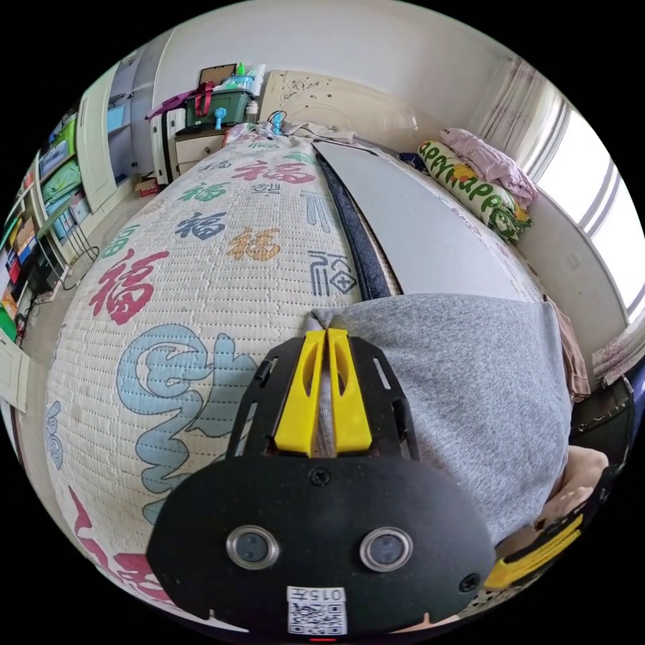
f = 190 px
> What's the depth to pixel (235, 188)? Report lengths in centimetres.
Somewhere near 31.6 cm.
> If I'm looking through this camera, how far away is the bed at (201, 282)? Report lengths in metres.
0.186 m, roughly.
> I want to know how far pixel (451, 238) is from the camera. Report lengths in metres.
It's roughly 0.369 m from the lens.
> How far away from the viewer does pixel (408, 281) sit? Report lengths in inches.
About 9.5 in from the camera.
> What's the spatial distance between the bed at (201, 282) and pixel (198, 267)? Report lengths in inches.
Looks like 1.2 in.
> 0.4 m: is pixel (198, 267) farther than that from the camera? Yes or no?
no
